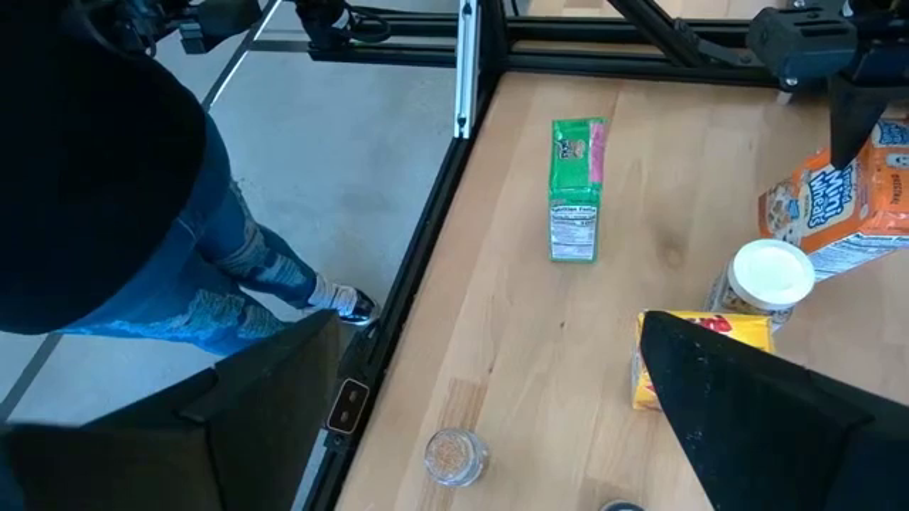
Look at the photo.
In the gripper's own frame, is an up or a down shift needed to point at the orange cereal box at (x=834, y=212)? Down.
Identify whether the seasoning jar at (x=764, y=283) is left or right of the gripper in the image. Right.
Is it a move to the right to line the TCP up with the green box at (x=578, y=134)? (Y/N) Y.
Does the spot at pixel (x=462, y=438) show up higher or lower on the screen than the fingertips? Lower.
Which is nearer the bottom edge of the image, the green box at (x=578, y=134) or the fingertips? The fingertips.
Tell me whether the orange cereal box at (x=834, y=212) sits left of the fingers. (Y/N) N.
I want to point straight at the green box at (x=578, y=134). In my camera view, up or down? Up.
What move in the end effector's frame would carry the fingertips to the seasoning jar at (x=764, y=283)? Right by 18.5 cm, down by 6.3 cm, forward by 16.6 cm.
